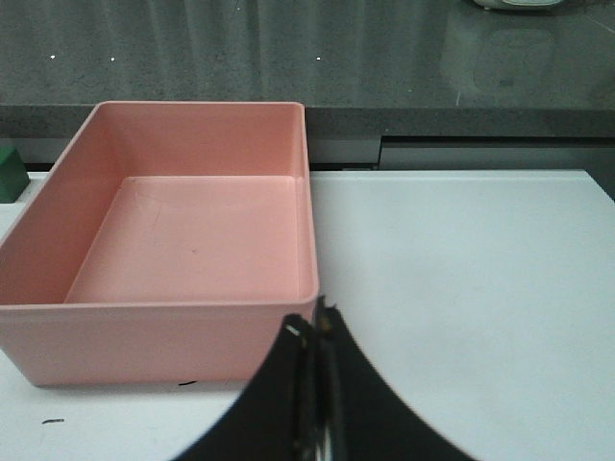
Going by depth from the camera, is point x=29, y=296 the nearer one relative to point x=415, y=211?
yes

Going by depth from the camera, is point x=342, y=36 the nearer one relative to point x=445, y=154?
no

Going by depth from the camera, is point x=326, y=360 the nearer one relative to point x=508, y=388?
yes

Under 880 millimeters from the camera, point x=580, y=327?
yes

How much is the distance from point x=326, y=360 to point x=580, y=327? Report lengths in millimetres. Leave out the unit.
433

